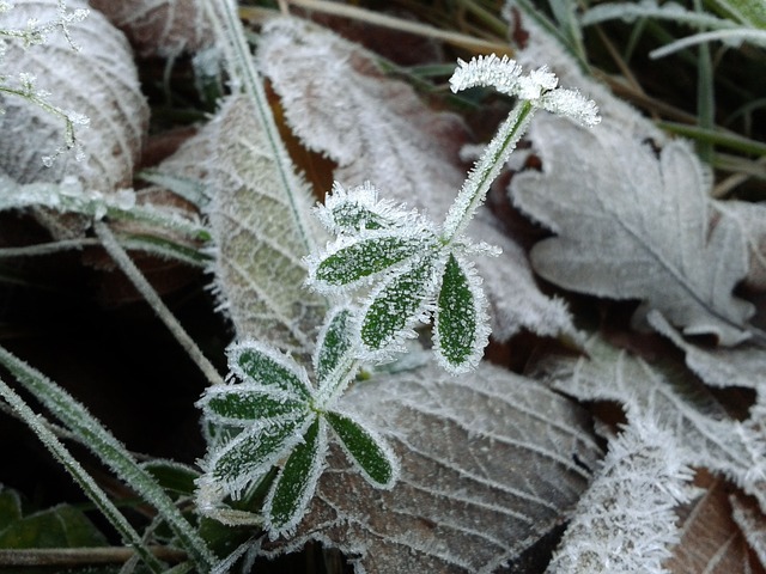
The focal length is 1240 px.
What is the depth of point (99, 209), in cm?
20.2
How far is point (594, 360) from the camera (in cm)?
21.5
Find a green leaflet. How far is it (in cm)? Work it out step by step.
Position in the image: (297, 481)
Edges: (273, 536), (321, 420)
Apparent span = √((321 - 273)² + (536 - 420)²) = 126 px
Physical span ≈ 1.7 cm
Depth = focal length × physical span / apparent span = 1240 × 1.7 / 126 = 16.7 cm
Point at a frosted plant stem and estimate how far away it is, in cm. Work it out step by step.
Position in the image: (154, 301)
Edges: (93, 223), (219, 384)
Apparent span = √((219 - 93)² + (384 - 223)²) = 204 px
Physical span ≈ 3.3 cm
Depth = focal length × physical span / apparent span = 1240 × 3.3 / 204 = 20.1 cm
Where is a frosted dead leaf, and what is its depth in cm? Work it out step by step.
Position in the image: (395, 153)
Edges: (273, 22), (565, 333)
Apparent span = √((565 - 273)² + (333 - 22)²) = 427 px
Physical span ≈ 7.7 cm
Depth = focal length × physical span / apparent span = 1240 × 7.7 / 427 = 22.4 cm
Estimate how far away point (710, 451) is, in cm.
20.2
